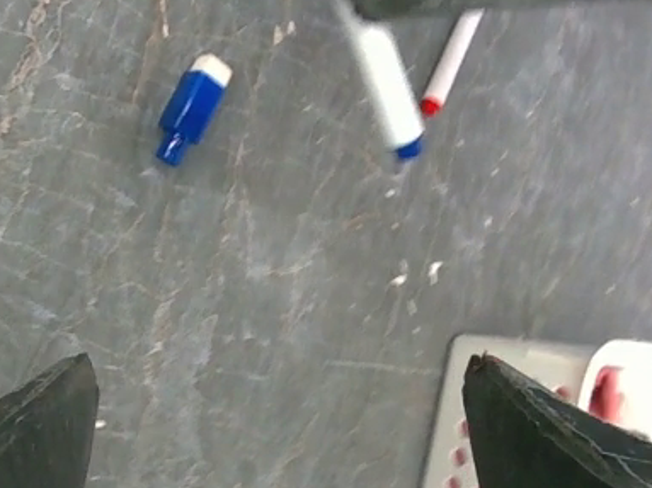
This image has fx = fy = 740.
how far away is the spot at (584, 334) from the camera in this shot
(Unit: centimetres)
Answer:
It's about 47.6 cm away.
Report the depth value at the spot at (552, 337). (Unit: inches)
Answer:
17.7 in or so.
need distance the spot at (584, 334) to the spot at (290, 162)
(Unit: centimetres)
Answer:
It's about 26.7 cm.
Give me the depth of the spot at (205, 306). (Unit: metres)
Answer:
The spot at (205, 306) sits about 0.283 m away.
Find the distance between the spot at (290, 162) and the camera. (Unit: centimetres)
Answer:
About 30.1 cm from the camera.
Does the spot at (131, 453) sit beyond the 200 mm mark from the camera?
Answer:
Yes.
